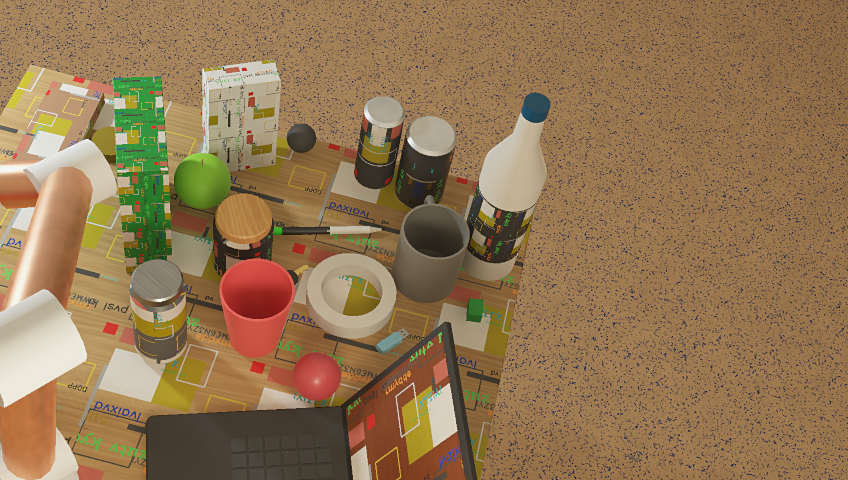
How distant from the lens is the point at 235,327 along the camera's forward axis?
4.461 ft

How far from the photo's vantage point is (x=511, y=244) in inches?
58.12

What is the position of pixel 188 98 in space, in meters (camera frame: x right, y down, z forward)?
(-0.563, -0.338, 2.838)

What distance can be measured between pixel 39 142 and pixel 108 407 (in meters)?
0.388

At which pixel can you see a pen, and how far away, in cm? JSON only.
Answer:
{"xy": [325, 230], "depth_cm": 153.3}

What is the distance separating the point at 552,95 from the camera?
3.023 metres

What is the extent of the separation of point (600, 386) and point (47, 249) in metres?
1.693

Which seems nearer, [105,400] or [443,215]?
[105,400]

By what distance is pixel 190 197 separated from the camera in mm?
1493

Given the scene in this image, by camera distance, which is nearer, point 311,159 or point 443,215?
point 443,215

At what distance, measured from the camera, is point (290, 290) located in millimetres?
1370

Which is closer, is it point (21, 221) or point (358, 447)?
point (358, 447)

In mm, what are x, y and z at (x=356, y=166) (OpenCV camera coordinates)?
(-90, -98, 1580)

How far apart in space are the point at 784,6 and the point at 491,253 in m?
2.201

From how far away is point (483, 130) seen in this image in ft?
9.576

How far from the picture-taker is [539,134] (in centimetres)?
134.4

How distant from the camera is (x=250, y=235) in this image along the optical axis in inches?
55.05

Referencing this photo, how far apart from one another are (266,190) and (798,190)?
1799mm

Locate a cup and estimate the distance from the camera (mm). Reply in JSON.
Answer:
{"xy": [256, 299], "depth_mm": 1428}
